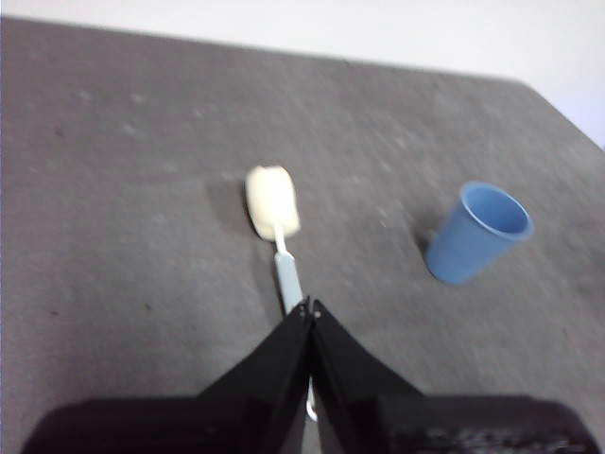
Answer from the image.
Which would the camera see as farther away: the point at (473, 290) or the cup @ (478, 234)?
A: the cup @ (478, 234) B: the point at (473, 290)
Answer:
B
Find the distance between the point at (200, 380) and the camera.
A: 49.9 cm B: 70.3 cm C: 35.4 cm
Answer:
C
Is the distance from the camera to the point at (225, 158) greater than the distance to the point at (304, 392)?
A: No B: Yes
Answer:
B
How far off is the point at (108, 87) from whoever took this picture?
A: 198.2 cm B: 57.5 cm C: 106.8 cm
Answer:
B
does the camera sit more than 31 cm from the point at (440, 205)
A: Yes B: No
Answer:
A
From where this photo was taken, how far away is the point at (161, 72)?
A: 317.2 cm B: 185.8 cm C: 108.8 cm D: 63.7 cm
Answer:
D
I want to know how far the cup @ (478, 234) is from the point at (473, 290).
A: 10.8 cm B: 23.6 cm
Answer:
A
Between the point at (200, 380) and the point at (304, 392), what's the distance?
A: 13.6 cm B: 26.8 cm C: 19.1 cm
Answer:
B
